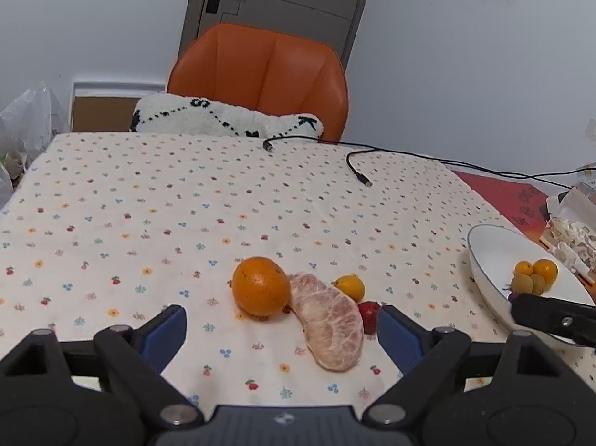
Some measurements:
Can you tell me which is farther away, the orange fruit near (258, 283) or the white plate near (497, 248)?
the white plate

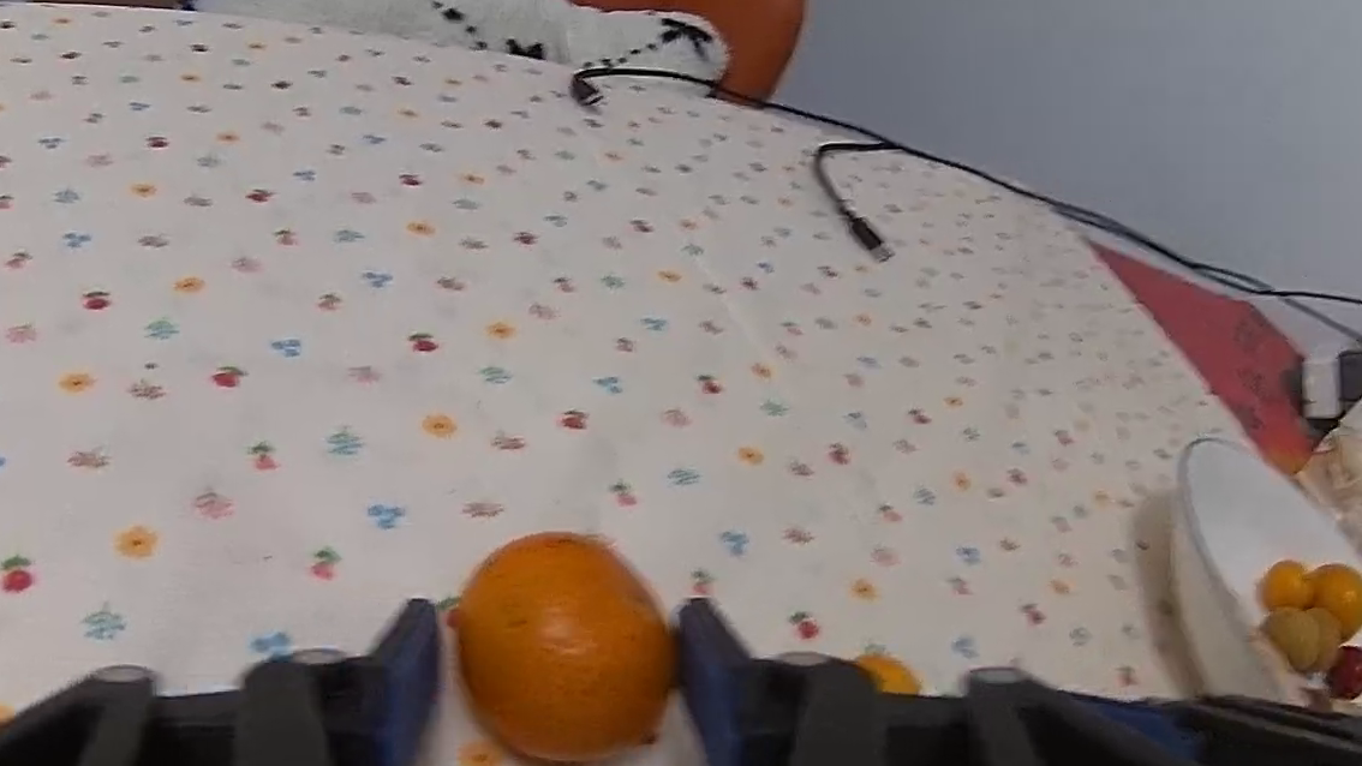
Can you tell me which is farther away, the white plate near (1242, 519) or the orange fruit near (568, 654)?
the white plate

